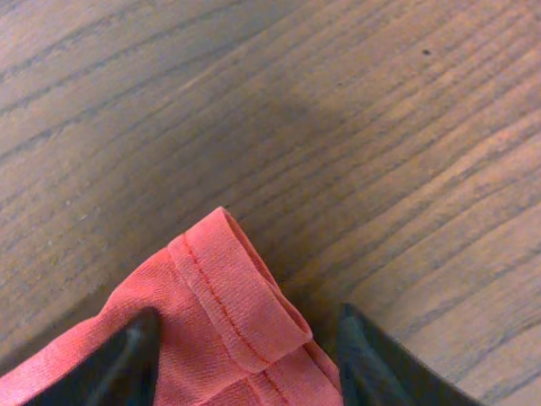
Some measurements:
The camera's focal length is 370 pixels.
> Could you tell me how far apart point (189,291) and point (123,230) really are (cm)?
3.5 centimetres.
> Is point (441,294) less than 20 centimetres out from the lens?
Yes.
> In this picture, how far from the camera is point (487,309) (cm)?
10.1 centimetres.
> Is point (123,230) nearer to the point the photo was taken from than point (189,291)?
No.
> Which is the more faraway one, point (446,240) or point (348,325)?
Point (446,240).
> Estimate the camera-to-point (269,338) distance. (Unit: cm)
8.4 centimetres.
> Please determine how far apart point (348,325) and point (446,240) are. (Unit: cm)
4.1 centimetres.
